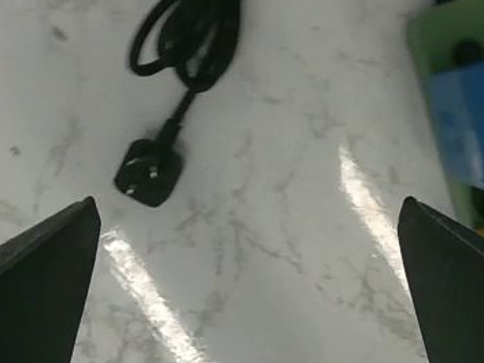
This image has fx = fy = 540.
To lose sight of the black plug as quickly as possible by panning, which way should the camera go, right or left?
right
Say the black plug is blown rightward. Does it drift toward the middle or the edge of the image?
the middle
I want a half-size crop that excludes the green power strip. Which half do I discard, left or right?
right
